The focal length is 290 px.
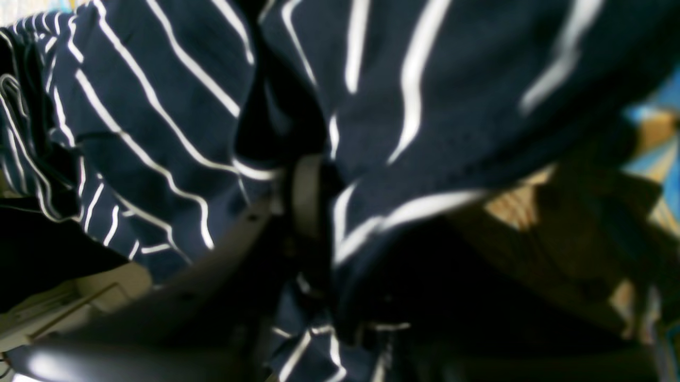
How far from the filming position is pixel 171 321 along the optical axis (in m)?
0.05

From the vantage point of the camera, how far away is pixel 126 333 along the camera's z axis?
0.155 ft

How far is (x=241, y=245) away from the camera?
7.2 cm
